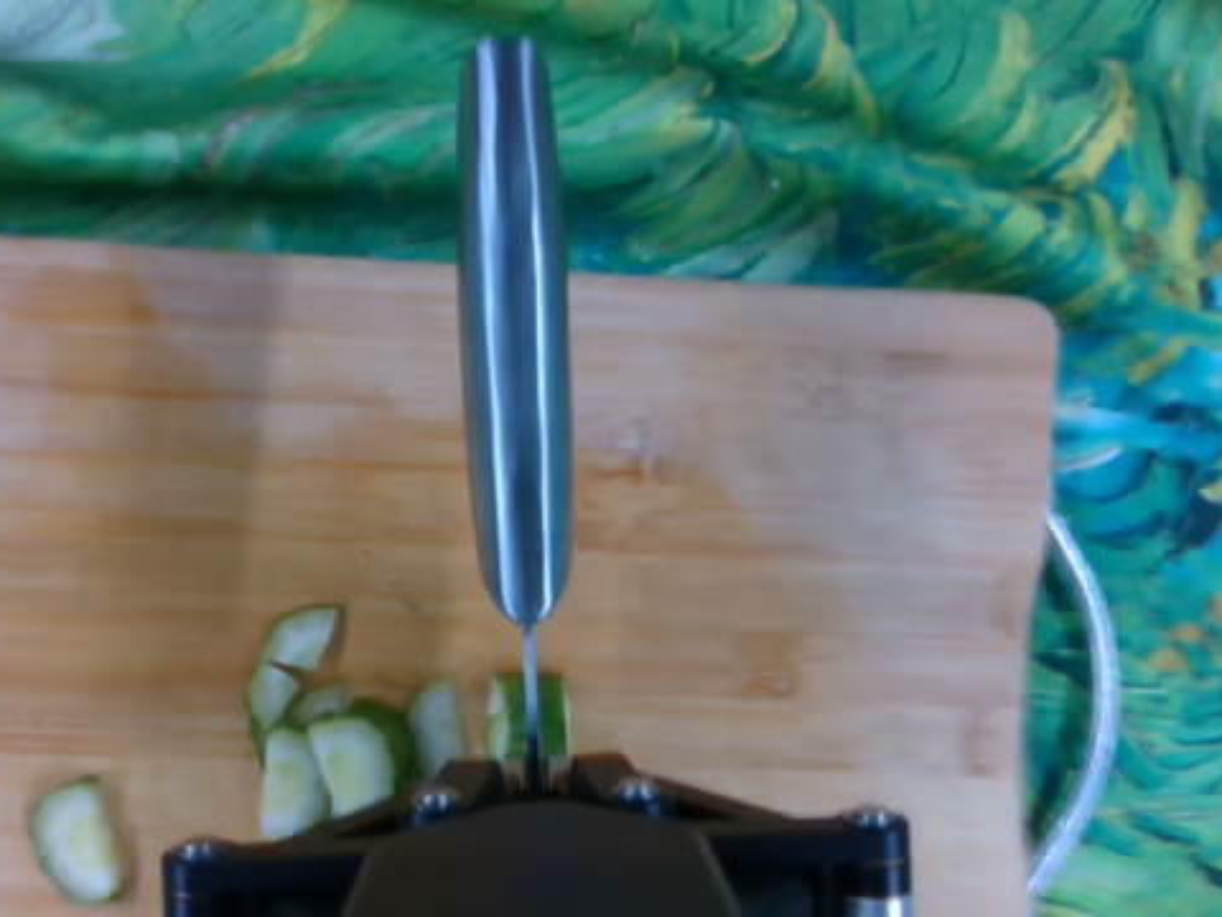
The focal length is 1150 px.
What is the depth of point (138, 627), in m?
0.32
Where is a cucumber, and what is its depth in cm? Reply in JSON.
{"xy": [70, 829], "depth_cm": 31.6}
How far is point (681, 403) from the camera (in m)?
0.33
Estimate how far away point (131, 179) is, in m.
0.31
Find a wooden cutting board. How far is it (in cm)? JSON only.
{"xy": [156, 431], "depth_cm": 31.7}
